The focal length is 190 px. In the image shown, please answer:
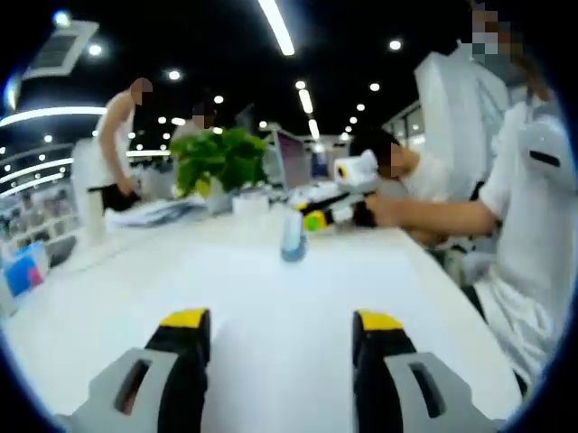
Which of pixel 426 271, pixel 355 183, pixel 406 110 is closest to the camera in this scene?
pixel 426 271

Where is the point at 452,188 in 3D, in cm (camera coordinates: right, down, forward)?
(67.0, -14.3, 56.4)

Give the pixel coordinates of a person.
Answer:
[506, 207]

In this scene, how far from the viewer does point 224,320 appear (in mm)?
136

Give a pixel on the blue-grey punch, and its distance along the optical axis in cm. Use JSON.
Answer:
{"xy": [293, 236], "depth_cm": 22.2}

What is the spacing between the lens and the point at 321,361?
97mm

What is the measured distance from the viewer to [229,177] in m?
0.494

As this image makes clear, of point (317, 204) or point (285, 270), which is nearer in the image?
point (285, 270)

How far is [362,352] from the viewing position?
71 mm

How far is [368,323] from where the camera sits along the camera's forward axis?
8.8 centimetres

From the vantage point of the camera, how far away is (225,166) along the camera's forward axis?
1.540 feet

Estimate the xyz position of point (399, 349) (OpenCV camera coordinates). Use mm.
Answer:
(50, 57, 62)

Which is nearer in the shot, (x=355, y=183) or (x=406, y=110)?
(x=355, y=183)

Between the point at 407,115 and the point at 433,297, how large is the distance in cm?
575.9

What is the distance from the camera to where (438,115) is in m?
1.708

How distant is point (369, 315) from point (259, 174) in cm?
57.3

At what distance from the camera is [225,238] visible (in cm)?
33.3

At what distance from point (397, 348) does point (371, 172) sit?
0.993 feet

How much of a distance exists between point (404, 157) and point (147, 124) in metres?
5.818
